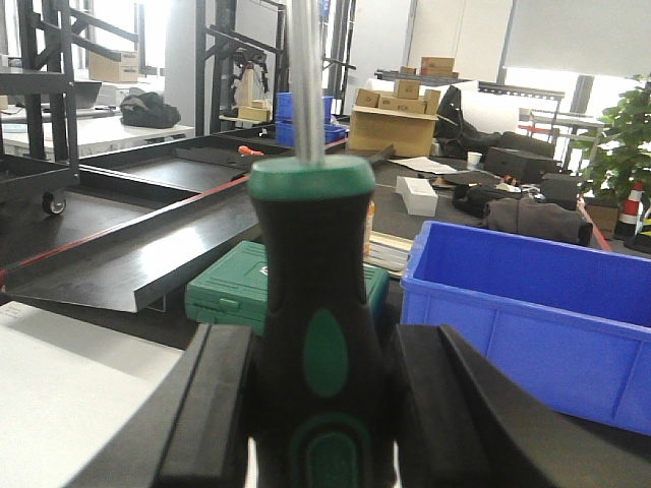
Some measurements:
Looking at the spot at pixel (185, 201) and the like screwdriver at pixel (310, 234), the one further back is the spot at pixel (185, 201).
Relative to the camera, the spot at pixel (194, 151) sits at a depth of 275.9 centimeters.
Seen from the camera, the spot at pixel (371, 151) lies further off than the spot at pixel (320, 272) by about 255.3 centimeters.
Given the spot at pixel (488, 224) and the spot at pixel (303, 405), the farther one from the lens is the spot at pixel (488, 224).
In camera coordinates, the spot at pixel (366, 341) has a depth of 9.9 centimeters.
